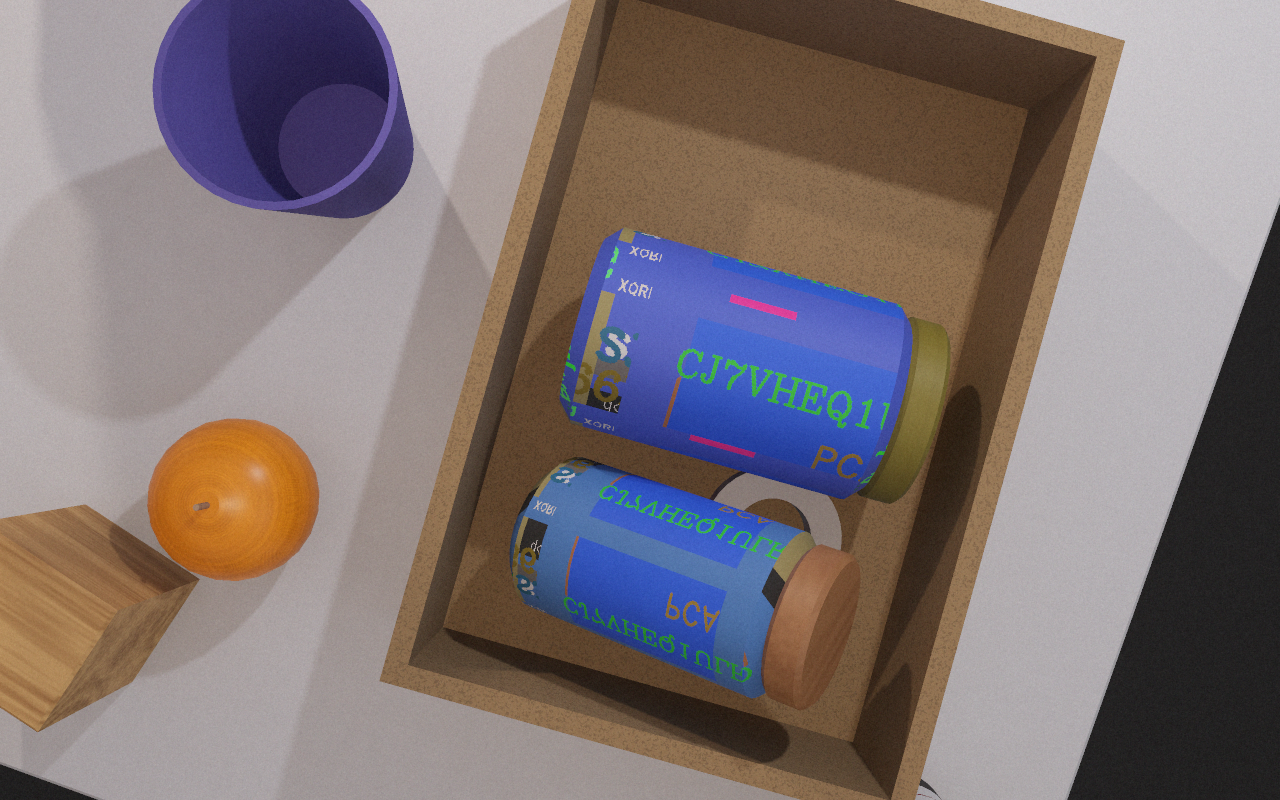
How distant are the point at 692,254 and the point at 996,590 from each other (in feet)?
0.663

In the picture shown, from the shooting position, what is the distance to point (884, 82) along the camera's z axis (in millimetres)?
482

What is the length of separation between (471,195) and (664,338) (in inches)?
5.31

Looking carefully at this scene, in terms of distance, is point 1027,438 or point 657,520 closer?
point 657,520

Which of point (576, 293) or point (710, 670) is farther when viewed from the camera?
point (576, 293)

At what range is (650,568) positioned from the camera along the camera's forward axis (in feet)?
1.305

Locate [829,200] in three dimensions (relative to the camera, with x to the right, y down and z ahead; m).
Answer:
(0.082, -0.086, 0.481)

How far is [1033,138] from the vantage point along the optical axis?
0.462 m

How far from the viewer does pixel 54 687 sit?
404 mm

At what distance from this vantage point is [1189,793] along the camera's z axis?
115.5cm

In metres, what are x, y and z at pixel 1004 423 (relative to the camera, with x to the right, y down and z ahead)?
(0.133, 0.009, 0.408)

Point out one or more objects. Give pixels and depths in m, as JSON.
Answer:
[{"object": "block", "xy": [78, 610], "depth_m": 0.404}]

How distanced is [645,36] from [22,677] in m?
0.352

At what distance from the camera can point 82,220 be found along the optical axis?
0.484m

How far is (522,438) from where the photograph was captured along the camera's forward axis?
1.574 feet

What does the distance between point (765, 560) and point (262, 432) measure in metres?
0.205

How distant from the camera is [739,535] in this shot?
397 mm
